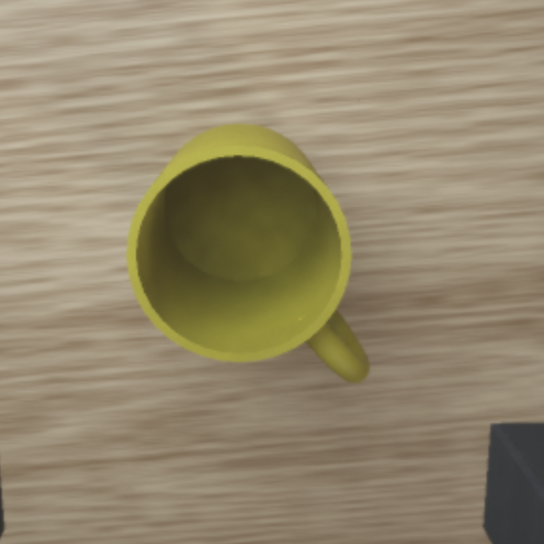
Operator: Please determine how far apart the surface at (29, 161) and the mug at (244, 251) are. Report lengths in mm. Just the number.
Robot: 99
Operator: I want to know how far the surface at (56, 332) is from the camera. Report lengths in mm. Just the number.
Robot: 292
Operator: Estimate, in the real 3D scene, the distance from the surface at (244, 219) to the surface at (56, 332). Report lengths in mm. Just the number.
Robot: 99
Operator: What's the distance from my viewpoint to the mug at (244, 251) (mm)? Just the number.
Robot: 280
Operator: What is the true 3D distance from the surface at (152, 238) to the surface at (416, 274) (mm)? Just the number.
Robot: 120
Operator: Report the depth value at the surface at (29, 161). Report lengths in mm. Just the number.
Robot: 268
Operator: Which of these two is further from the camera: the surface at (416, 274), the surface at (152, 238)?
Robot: surface at (416, 274)
